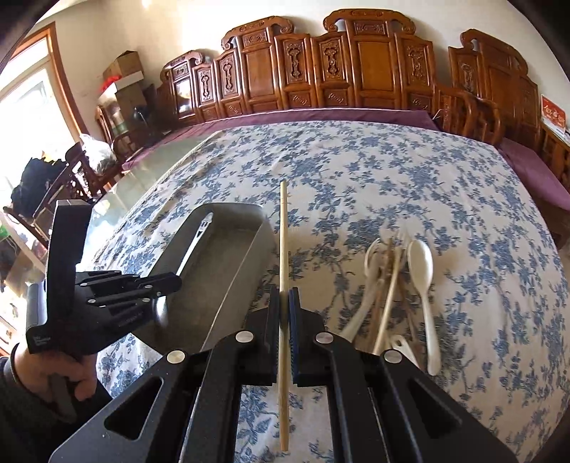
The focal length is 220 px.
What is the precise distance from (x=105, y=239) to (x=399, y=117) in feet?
4.081

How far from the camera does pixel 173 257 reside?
0.892 ft

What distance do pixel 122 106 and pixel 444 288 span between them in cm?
222.8

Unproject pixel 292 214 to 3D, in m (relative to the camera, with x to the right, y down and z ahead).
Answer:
(0.013, -0.040, 0.336)

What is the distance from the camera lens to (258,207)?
27.6cm

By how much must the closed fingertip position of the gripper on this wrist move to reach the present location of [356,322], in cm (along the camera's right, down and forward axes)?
(7.0, 4.4, 6.7)

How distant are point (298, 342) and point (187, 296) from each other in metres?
0.235

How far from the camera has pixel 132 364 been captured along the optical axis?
20.5 cm

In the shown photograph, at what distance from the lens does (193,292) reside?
270mm

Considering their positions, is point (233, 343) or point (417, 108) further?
point (417, 108)

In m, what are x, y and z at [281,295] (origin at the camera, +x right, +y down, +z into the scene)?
(-0.001, 0.031, 0.120)

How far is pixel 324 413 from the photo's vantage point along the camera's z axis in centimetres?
15.1

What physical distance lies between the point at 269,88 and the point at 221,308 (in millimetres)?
1395

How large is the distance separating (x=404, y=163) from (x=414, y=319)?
32.5 cm

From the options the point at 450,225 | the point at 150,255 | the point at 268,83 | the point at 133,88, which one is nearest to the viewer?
the point at 450,225

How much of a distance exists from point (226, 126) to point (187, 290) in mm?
1207

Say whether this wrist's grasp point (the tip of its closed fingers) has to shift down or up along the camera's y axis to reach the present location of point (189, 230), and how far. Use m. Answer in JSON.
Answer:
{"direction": "up", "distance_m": 0.051}

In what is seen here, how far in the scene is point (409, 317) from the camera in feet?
0.637

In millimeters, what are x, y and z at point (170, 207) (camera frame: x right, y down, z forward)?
(-248, -71, 431)

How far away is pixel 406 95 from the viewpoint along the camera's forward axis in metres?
0.858

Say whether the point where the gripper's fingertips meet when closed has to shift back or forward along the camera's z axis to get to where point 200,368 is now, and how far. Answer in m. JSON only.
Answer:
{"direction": "back", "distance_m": 0.061}

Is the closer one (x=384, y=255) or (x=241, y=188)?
(x=384, y=255)

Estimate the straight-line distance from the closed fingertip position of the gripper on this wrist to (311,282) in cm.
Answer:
12.5

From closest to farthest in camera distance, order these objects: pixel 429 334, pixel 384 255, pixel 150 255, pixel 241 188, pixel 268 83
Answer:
1. pixel 429 334
2. pixel 384 255
3. pixel 150 255
4. pixel 241 188
5. pixel 268 83

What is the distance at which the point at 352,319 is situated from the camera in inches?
7.91

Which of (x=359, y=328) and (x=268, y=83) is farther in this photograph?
(x=268, y=83)

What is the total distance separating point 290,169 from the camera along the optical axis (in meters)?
0.428
